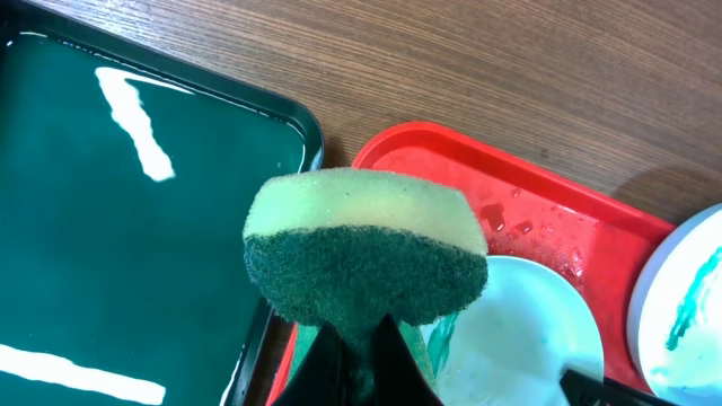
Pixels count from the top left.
Operator: how far is the sponge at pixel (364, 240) from the camera along each axis (x forward, y left, z up)? give three numbers in centimetres.
Robot: (7.7, -0.1, -0.8)
